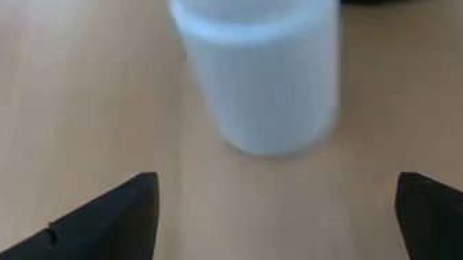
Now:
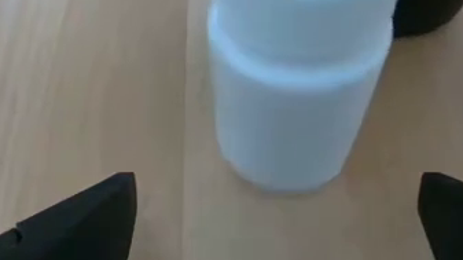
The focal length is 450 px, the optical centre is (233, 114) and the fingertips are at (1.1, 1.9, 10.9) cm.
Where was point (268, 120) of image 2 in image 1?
[237, 82]
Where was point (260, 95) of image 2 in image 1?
[222, 58]
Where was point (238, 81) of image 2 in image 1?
[204, 48]
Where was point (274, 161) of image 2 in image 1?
[257, 126]
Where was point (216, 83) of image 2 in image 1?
[191, 56]
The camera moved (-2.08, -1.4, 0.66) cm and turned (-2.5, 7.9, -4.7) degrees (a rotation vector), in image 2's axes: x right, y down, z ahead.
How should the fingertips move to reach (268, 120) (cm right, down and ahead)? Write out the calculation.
Same point in image 1: (237, 82)
Lens distortion: small
Without the rotation = (237, 82) rotated by (2.5, -7.9, 4.7) degrees = (178, 60)
Shift in x = 178 − 268 = -90 px
Pixels from centre = 178 − 233 = -55 px
Depth = (focal length × move right − pixels from centre × move ahead) ÷ shift = (450 × (-2.08) − (-55) × 0.66) ÷ (-90) = (-936 − (-36.3)) ÷ (-90) = -899.7 ÷ (-90) = 10.0 cm
Right of the camera = (x − centre x) × depth ÷ focal length = (268 − 233) × 10.0 ÷ 450 = 0.8 cm
Down from the camera = (y − centre y) × depth ÷ focal length = (120 − 114) × 10.0 ÷ 450 = 0.1 cm
From the fingertips = (right, down, depth) − fingertips = (0.8, 0.1, 10.0) − (1.1, 1.9, 10.9) = (-0.3, -1.8, -0.9) cm
Between the fingers? no
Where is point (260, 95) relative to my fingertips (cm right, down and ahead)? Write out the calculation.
Same point in image 1: (222, 58)
Lens distortion: small
Without the rotation = (222, 58) rotated by (2.5, -7.9, 4.7) degrees = (165, 34)
Shift in x = 165 − 260 = -95 px
Pixels from centre = 165 − 233 = -68 px
Depth = (focal length × move right − pixels from centre × move ahead) ÷ shift = (450 × (-2.08) − (-68) × 0.66) ÷ (-95) = (-936 − (-44.88)) ÷ (-95) = -891.12 ÷ (-95) = 9.4 cm
Right of the camera = (x − centre x) × depth ÷ focal length = (260 − 233) × 9.4 ÷ 450 = 0.6 cm
Down from the camera = (y − centre y) × depth ÷ focal length = (95 − 114) × 9.4 ÷ 450 = -0.4 cm
From the fingertips = (right, down, depth) − fingertips = (0.6, -0.4, 9.4) − (1.1, 1.9, 10.9) = (-0.5, -2.3, -1.5) cm
Between the fingers? no
